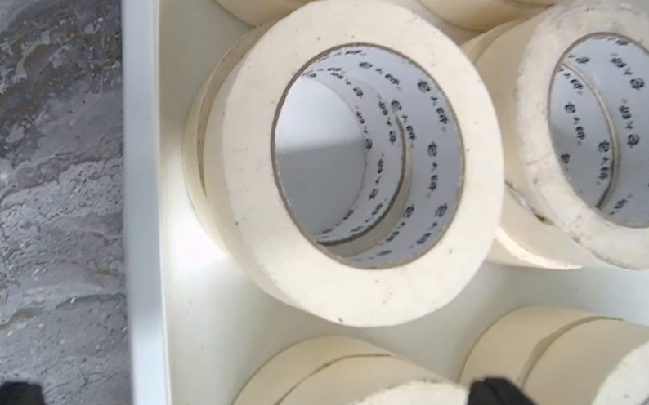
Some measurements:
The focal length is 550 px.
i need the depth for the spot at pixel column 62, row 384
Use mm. 233 mm from the camera.
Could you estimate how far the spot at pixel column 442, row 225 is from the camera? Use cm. Approximately 22 cm.
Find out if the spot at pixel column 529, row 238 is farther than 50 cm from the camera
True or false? False
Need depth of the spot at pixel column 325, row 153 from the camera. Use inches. About 11 in.
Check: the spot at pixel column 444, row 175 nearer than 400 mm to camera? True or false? True
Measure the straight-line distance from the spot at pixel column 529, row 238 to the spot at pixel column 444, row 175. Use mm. Roughly 56 mm in a straight line.
